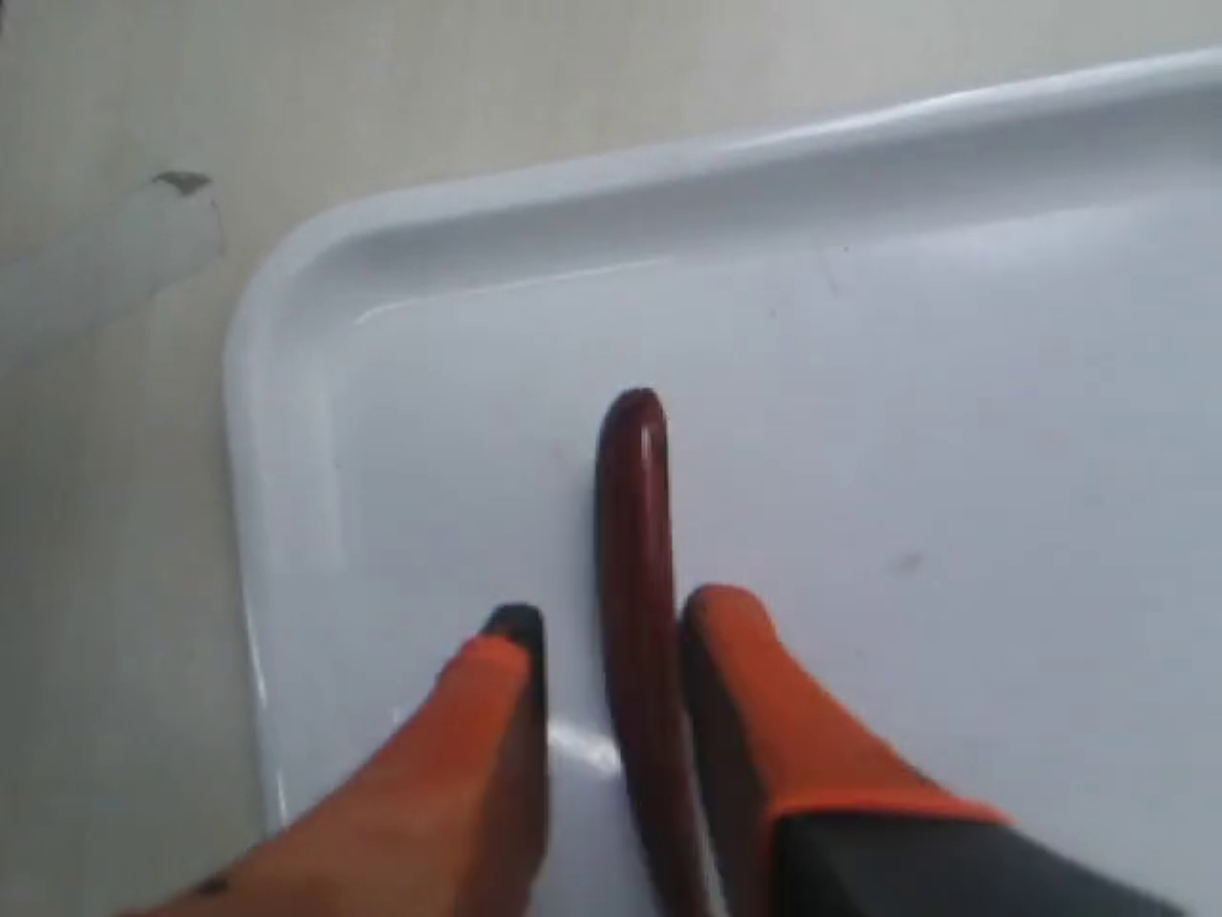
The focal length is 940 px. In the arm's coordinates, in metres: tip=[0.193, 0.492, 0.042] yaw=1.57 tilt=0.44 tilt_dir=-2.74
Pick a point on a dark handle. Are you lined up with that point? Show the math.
Dark handle: pixel (634, 514)
Where the gripper would land: (643, 648)
Gap right in the image ≈ -0.002 m
Gap up in the image ≈ 0.020 m
Image right, in the arm's axes = (cos(yaw), sin(yaw)) = (cos(1.57), sin(1.57)) = (0.001, 1.000)
Image up, in the arm's axes = (-sin(yaw), cos(yaw)) = (-1.000, 0.001)
Move = gap right * image right + gap up * image up = -0.002 * (0.001, 1.000) + 0.020 * (-1.000, 0.001) = (-0.020, -0.002) m
Goal = tip + move = (0.193, 0.492) + (-0.020, -0.002) = (0.173, 0.490) m
Length of the move = sqrt((-0.020)^2 + (-0.002)^2) = 0.02010 m
Lined up (within 0.02 m)? 0.02010 >= 0.02, so no
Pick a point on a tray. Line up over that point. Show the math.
Tray: pixel (957, 381)
Where the gripper would land: (643, 648)
Gap right in the image ≈ 0.049 m
Gap up in the image ≈ 0.043 m
Image right, in the arm's axes = (cos(yaw), sin(yaw)) = (cos(1.57), sin(1.57)) = (0.001, 1.000)
Image up, in the arm's axes = (-sin(yaw), cos(yaw)) = (-1.000, 0.001)
Move = gap right * image right + gap up * image up = 0.049 * (0.001, 1.000) + 0.043 * (-1.000, 0.001) = (-0.043, 0.049) m
Goal = tip + move = (0.193, 0.492) + (-0.043, 0.049) = (0.150, 0.541) m
Length of the move = sqrt((-0.043)^2 + 0.049^2) = 0.065 m
Lined up before the move (within 0.02 m)? 0.065 >= 0.02, so no
